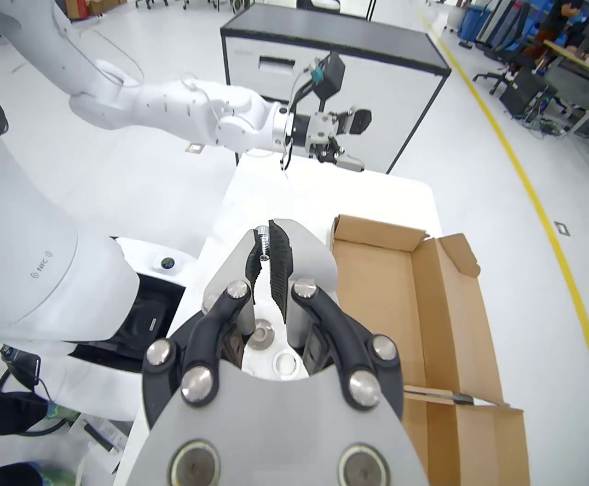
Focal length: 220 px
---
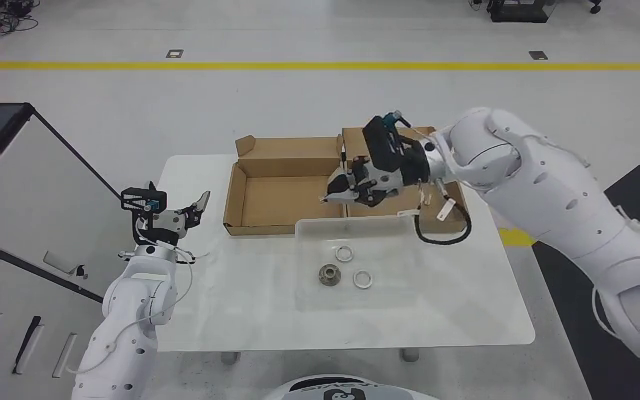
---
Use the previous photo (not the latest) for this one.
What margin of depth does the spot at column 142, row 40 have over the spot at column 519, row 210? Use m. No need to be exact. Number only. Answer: 1.1
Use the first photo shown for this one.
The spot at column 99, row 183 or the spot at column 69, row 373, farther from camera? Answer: spot at column 99, row 183
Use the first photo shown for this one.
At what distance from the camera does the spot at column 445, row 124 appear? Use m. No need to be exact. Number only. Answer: 2.1
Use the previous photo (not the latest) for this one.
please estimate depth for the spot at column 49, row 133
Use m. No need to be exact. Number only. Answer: 1.8
